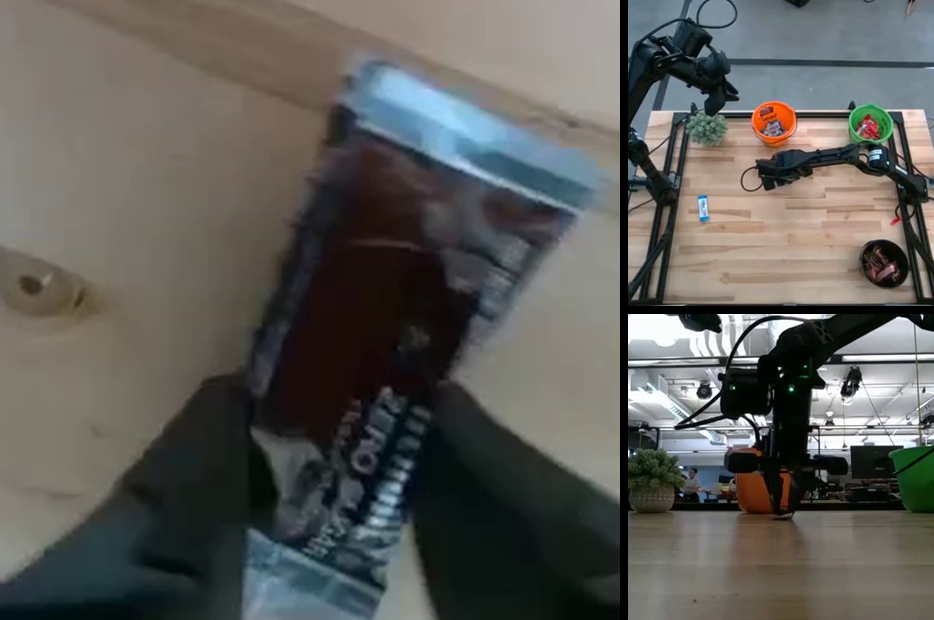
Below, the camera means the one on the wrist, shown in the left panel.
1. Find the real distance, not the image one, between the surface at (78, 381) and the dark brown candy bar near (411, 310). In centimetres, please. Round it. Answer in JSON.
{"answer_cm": 5}
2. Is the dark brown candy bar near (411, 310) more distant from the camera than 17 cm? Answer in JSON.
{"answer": false}
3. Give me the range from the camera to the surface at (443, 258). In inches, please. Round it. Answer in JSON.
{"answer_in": 3}
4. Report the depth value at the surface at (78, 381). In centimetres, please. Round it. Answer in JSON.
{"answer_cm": 11}
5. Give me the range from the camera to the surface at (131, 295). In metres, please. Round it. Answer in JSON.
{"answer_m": 0.11}
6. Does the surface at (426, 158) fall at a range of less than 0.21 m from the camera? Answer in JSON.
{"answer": true}
